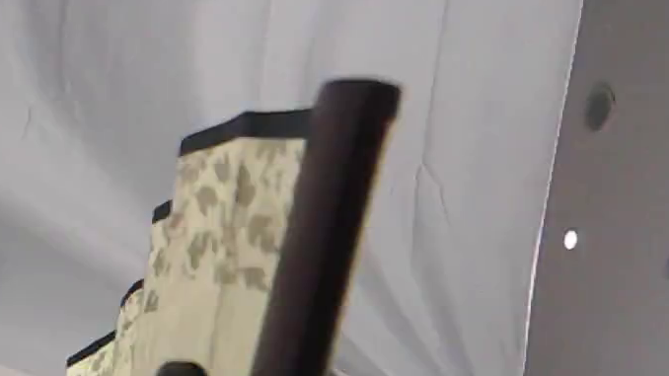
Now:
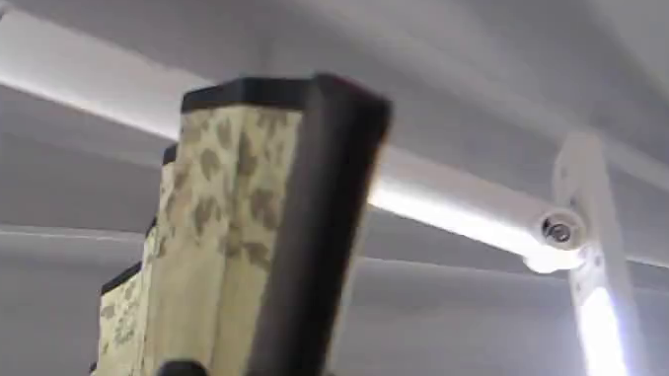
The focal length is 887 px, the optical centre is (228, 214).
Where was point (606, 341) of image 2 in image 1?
out of view
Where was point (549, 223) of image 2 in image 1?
out of view
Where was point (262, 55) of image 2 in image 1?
out of view
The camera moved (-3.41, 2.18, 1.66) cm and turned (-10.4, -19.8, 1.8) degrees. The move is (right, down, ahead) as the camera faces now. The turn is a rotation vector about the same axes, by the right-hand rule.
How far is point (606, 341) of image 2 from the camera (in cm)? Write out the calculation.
Same point in image 1: out of view, so can't triangulate
Depth ≈ 34.2 cm
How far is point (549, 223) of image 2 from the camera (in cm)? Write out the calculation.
Same point in image 1: out of view, so can't triangulate
Depth ≈ 36.3 cm
